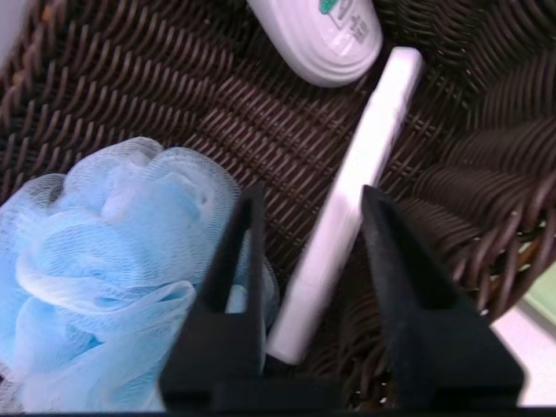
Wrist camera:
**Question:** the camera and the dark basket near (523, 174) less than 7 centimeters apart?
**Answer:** no

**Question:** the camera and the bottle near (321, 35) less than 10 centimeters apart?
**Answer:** no

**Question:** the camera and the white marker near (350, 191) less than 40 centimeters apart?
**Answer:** yes

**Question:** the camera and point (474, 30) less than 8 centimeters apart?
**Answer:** no

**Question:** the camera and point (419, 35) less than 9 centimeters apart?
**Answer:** no

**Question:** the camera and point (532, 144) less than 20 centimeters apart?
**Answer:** yes

